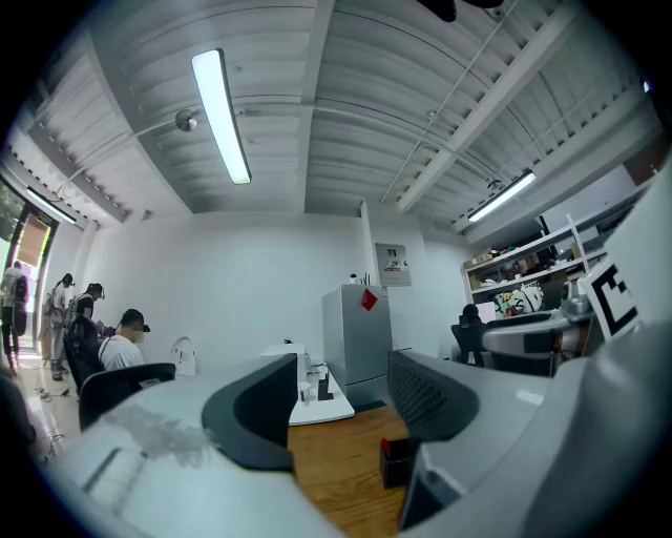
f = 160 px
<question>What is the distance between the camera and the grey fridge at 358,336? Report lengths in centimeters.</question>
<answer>I'd estimate 122.6 centimeters.</answer>
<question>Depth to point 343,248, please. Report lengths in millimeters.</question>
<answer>It's 2058 millimeters away.</answer>
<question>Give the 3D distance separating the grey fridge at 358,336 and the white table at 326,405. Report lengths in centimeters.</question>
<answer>Around 60.9 centimeters, point to point.</answer>
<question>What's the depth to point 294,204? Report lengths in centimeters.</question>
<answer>Looks like 210.0 centimeters.</answer>
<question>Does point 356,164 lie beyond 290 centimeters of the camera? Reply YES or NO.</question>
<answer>NO.</answer>
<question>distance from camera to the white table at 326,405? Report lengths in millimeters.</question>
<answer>Close to 689 millimeters.</answer>
